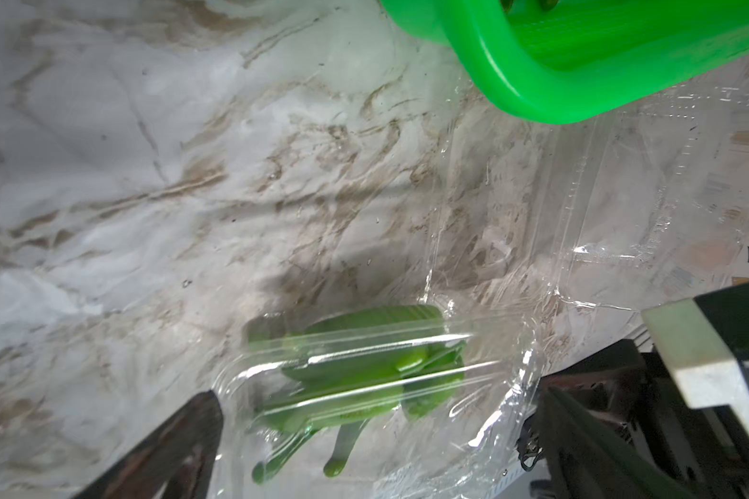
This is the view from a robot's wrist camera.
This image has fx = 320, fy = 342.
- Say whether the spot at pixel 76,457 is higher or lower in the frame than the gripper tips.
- The spot at pixel 76,457 is lower in the frame.
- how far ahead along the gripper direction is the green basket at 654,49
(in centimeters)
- 9.4 cm or so.
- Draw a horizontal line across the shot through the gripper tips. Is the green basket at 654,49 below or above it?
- The green basket at 654,49 appears above the gripper tips in the shot.
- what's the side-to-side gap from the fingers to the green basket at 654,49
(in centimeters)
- 11.9 cm right, roughly.
